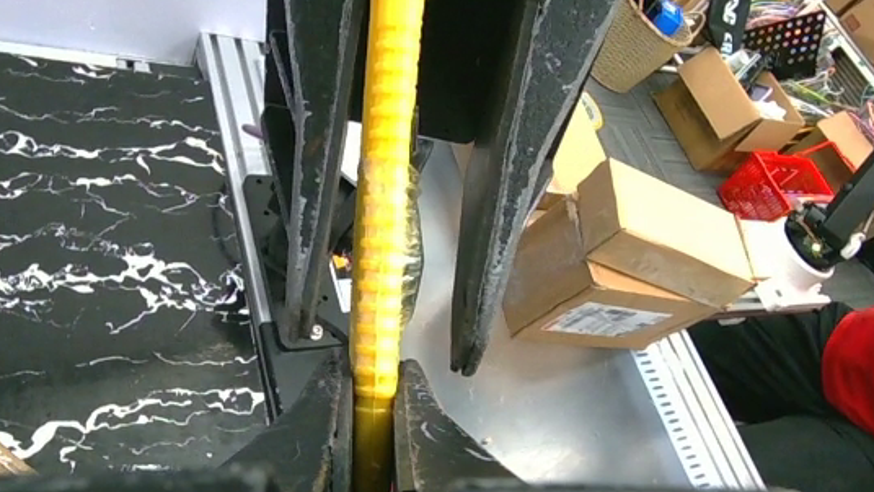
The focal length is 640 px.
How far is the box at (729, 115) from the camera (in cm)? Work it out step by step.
Real size ≈ 47.4 cm
Edges: (692, 59), (751, 148)
Apparent size = √((751 − 692)² + (148 − 59)²) = 107 px
Depth = focal length × real size ÷ apparent size = 640 × 47.4 ÷ 107 = 283.5 cm
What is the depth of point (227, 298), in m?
0.593
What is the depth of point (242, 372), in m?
0.563
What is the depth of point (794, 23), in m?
2.772
